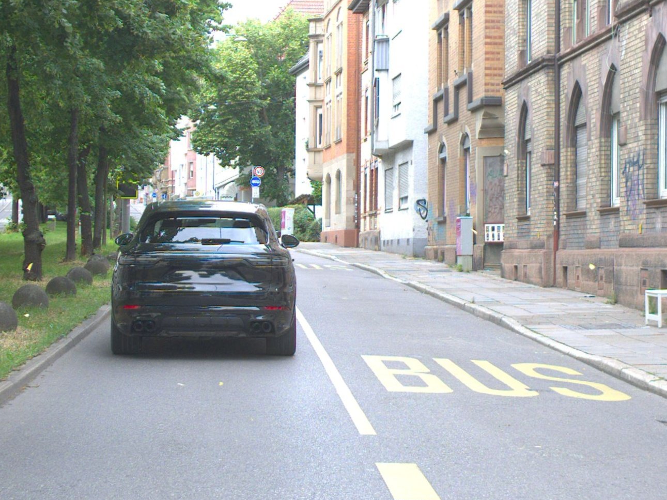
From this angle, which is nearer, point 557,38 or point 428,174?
point 557,38

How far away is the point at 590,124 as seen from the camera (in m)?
35.0

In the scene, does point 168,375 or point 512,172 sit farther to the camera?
point 512,172

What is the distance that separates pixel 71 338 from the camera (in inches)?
760

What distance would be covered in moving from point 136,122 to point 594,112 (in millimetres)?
17478

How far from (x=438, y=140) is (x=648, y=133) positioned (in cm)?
2911

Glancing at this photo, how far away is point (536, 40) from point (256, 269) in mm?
22827

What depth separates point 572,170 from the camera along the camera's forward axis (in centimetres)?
3593

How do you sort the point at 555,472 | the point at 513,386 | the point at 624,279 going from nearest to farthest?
1. the point at 555,472
2. the point at 513,386
3. the point at 624,279

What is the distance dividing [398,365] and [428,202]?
130 feet

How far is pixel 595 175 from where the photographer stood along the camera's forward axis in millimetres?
34933

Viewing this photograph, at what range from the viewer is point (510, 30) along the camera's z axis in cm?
4419

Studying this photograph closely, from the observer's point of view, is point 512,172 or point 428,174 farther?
point 428,174

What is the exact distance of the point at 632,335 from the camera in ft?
76.0

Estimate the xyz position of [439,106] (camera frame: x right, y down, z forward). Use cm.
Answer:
(344, -463, 5763)

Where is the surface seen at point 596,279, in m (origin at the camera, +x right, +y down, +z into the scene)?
(4.96, 0.56, 33.53)

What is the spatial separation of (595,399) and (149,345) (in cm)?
496

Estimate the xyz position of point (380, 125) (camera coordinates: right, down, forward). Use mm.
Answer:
(1955, -5143, 73648)

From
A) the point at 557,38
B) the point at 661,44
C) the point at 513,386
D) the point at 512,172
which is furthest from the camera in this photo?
the point at 512,172

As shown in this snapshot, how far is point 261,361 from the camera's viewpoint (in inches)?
720

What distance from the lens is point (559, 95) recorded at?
119ft

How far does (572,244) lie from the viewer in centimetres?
3592

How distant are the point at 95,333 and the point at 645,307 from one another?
35.0 ft
